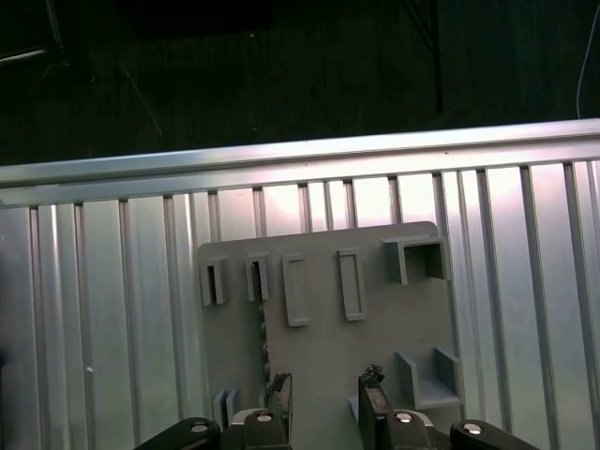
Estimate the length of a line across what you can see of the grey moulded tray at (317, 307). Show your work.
Real size ~ 21.0 cm
Edges: (206, 354), (452, 329)
Size in pixels = sqrt((452 - 206)**2 + (354 - 329)**2) = 247 px
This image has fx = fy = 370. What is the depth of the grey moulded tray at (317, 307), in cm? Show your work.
Distance = focal length * real size / size in pixels = 370 * 21.0 / 247 = 31.5 cm
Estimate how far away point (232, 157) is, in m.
0.325
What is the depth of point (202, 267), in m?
0.295
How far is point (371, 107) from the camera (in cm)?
112.5
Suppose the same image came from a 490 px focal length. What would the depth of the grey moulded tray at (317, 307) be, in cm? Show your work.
Distance = focal length * real size / size in pixels = 490 * 21.0 / 247 = 41.7 cm
